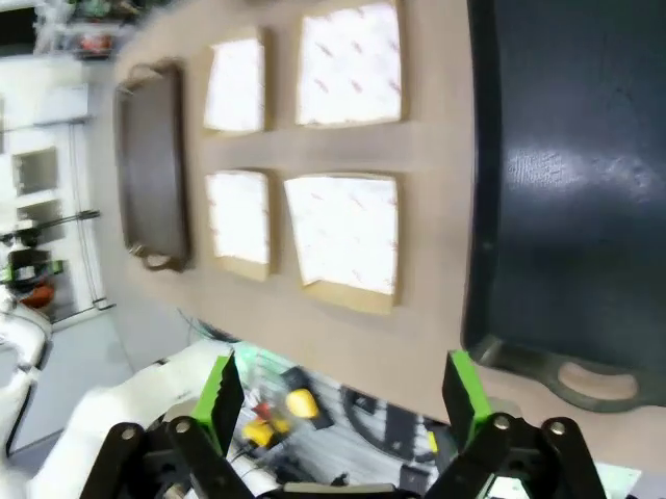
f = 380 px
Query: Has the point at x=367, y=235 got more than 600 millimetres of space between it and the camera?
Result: No
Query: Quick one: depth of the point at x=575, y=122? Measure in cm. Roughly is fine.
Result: It's about 25 centimetres away.
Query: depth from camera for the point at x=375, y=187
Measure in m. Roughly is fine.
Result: Around 0.39 metres.
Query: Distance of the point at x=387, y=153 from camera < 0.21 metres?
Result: No
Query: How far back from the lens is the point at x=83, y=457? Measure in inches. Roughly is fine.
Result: I'd estimate 22 inches.
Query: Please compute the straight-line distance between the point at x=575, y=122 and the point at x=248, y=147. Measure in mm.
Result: My estimate is 403 millimetres.
